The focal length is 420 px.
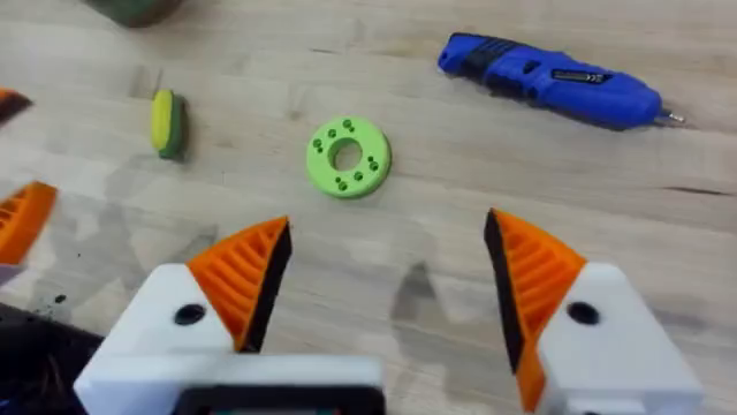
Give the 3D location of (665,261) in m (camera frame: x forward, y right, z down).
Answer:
(0.372, 0.258, 0.053)

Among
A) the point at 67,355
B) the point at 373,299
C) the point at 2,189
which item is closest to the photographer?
the point at 373,299

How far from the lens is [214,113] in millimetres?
515

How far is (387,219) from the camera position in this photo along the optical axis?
1.434ft

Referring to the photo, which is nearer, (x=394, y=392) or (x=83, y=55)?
(x=394, y=392)

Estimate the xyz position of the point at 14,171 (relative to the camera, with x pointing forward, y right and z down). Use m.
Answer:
(0.566, -0.484, -0.041)

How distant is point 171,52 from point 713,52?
61.0 centimetres

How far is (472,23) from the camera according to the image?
462 mm

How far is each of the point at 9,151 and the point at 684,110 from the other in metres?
0.811

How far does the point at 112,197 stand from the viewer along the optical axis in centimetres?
52.3

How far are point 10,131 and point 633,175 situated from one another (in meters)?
0.773

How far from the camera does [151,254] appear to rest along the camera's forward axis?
0.494 meters

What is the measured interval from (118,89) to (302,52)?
260 millimetres

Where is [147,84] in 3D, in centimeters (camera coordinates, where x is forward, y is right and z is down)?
(54.8, -29.4, -15.2)

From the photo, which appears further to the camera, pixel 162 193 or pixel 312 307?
pixel 162 193

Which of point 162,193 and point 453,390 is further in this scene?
point 162,193

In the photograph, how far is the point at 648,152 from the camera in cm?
39.4

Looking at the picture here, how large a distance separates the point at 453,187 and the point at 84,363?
45.2 centimetres

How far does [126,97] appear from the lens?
551 millimetres

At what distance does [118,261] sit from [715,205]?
0.625 m

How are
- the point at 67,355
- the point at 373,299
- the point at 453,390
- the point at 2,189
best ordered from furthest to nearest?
the point at 2,189 > the point at 67,355 > the point at 373,299 > the point at 453,390

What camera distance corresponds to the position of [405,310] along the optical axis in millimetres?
414

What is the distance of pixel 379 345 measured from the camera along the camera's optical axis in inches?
16.25
